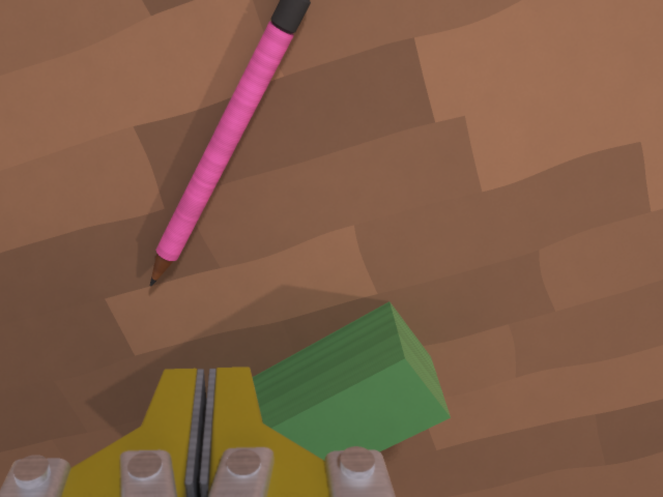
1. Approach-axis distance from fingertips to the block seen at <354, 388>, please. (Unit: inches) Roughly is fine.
3 inches
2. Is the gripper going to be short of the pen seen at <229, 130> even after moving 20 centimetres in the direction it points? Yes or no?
no
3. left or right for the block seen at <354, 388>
right
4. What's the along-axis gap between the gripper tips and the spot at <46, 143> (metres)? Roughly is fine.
0.12 metres
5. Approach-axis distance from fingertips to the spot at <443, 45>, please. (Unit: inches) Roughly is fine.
4 inches
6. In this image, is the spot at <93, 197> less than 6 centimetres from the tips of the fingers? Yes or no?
no
